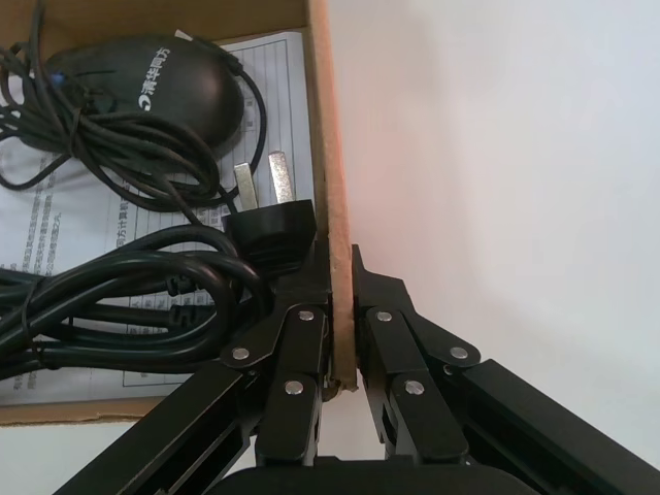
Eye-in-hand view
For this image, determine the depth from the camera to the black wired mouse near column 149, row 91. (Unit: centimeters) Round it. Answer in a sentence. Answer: Along the camera's viewing axis, the black wired mouse near column 149, row 91 is 20 centimeters out.
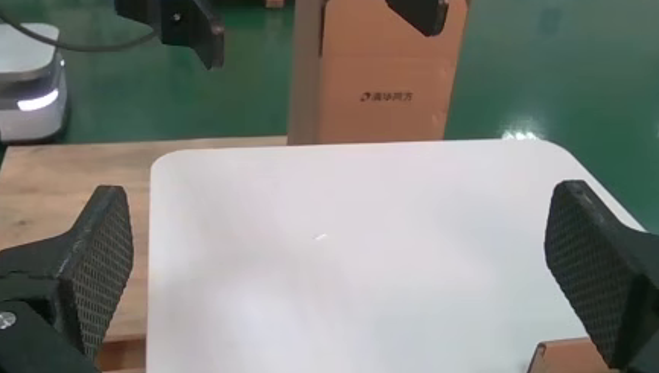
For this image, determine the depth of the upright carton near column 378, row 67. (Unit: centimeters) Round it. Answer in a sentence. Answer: Along the camera's viewing axis, the upright carton near column 378, row 67 is 128 centimeters out.
